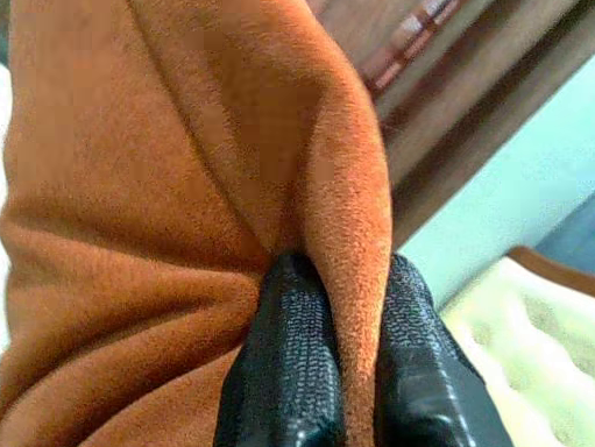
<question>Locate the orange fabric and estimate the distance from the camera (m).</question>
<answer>158,190, 0.102 metres</answer>
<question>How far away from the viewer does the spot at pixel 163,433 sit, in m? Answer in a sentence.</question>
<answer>The spot at pixel 163,433 sits about 0.081 metres away.</answer>
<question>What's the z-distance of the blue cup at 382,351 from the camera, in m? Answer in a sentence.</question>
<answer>I can't answer that: there isn't a blue cup in the photo.</answer>
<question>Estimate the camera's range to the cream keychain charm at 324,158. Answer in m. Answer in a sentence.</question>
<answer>I can't tell, because I don't see any cream keychain charm.</answer>
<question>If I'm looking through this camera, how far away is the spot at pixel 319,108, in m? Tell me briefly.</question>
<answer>0.082 metres, roughly.</answer>
